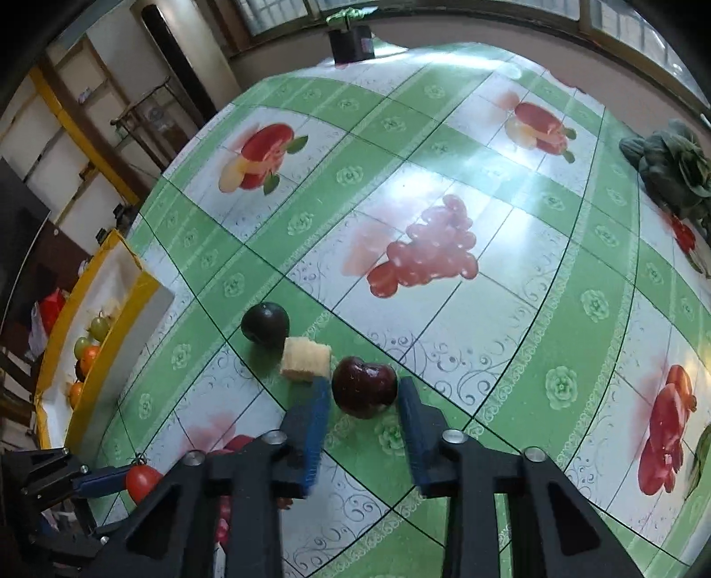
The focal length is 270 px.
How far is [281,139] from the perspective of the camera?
219 mm

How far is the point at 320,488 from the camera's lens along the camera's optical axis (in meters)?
0.119

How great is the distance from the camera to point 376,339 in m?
0.144

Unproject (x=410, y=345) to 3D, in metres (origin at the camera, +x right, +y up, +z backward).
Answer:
(0.027, -0.015, -0.139)

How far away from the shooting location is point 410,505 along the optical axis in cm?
10.6

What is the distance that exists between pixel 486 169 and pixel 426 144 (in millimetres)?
57

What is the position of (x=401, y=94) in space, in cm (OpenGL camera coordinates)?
(4.3, 21.9, -20.3)

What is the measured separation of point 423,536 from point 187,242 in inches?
11.79

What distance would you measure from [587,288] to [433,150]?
0.162 m

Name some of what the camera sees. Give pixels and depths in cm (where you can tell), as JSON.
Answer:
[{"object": "leafy green vegetable", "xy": [675, 169]}, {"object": "pale fruit chunk", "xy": [306, 358], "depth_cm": 12.7}, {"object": "dark red cherry", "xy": [364, 386], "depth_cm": 11.3}, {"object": "dark plum", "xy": [265, 323], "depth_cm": 14.3}]

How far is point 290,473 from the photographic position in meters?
0.067

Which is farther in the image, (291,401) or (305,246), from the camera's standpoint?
(305,246)

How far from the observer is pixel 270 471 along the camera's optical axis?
0.065m

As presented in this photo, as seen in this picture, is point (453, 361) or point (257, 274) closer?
point (453, 361)

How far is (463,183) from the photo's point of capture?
178 mm

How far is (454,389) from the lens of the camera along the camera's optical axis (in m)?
0.124

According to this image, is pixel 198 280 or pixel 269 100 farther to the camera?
pixel 269 100

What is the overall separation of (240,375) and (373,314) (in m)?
0.090
